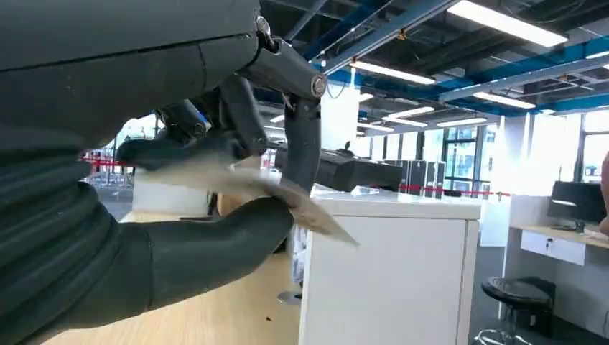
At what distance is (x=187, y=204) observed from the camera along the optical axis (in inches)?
55.76

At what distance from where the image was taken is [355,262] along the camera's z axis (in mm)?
291

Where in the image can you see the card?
[287, 198]

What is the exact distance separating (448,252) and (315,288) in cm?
14.8

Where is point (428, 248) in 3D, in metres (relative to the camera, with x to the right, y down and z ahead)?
(0.119, 0.072, 0.315)

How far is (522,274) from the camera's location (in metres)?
2.121

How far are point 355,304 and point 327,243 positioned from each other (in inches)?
2.73

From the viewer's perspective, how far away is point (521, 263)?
2.122 metres

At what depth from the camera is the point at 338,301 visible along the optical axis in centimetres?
29.0

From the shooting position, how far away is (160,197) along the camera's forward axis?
1395 mm

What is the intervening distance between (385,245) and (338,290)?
0.062 meters

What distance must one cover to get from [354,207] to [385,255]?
2.38 inches

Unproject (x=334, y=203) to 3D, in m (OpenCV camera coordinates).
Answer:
(0.020, 0.022, 0.279)

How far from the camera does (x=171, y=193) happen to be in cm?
140.4

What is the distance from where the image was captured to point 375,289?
301 millimetres
